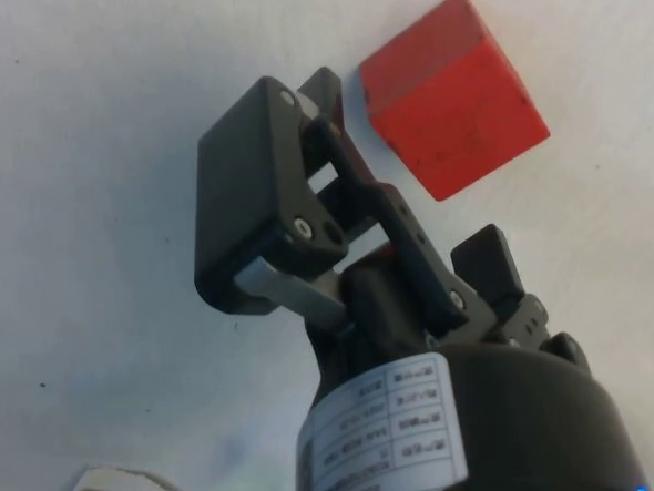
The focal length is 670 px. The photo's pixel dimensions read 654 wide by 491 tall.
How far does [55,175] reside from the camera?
31.9 centimetres

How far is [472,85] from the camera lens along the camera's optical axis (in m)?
0.237

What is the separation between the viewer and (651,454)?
1.539 feet

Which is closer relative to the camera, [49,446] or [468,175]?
[468,175]

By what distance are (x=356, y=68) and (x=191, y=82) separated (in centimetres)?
7.1

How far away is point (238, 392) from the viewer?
421 millimetres

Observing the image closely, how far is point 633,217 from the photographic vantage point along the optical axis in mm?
341

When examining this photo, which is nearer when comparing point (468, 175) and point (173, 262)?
point (468, 175)

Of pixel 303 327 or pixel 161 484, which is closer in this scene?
pixel 303 327

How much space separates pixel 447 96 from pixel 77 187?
0.601 feet

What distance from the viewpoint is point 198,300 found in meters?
0.371

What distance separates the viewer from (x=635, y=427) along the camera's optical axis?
1.474ft

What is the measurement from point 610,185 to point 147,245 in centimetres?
23.0

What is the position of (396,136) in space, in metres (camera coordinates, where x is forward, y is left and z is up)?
(0.251, -0.026, 0.040)

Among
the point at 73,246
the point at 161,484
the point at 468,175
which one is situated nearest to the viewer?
the point at 468,175

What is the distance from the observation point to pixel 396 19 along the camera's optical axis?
0.902 feet

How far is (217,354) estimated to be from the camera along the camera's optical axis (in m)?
0.398

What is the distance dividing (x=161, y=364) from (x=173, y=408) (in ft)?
0.138

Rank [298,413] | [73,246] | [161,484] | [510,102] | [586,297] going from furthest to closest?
[161,484]
[298,413]
[586,297]
[73,246]
[510,102]

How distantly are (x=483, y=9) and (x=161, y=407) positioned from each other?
0.989 feet

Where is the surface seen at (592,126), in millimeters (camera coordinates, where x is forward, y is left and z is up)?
(308, -120, 53)

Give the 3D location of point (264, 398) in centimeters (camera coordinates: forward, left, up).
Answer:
(42.4, 4.0, -9.7)

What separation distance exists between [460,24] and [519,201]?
11.3cm
